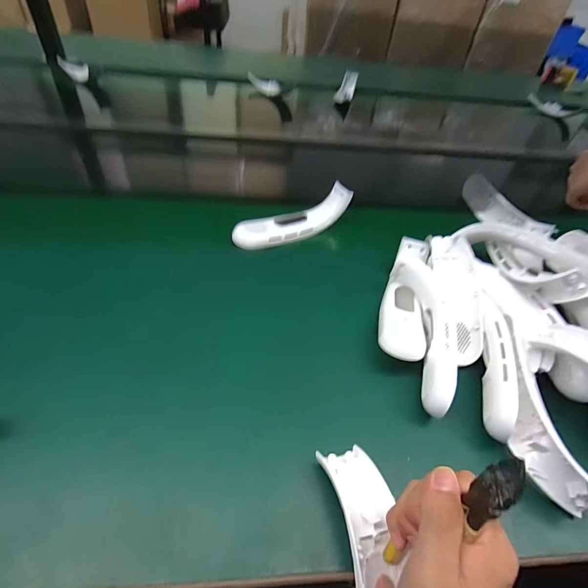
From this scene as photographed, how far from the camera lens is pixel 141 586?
9.94 inches

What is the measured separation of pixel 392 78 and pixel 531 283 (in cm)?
162.9

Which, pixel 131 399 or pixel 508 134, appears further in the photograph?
pixel 508 134

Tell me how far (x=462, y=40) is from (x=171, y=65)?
1.278m

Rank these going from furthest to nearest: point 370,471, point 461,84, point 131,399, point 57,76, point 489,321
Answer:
point 461,84, point 57,76, point 489,321, point 131,399, point 370,471

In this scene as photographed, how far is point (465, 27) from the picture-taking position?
5.055ft

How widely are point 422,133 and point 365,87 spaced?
40.8 cm

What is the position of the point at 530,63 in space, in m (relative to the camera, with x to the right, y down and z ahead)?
(1.095, -1.066, 1.630)

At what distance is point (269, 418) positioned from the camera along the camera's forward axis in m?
0.367

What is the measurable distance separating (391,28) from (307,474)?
6.030 feet

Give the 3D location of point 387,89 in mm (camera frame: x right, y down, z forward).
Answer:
(454, -999, 1717)

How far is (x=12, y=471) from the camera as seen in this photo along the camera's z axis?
303 millimetres

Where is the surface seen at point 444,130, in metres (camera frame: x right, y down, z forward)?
(0.784, -0.853, 1.839)

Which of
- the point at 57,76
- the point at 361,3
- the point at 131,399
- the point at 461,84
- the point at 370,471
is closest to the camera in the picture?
the point at 370,471

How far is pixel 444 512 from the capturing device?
0.203m

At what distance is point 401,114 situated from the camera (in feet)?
6.007

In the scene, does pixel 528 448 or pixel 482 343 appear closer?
pixel 528 448

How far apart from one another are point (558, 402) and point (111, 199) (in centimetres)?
157.3

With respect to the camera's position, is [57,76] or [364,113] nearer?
[57,76]

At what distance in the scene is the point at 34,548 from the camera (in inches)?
10.23

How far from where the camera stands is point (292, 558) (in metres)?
0.274

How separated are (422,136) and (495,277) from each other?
1712 mm

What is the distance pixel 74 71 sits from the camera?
1.009m
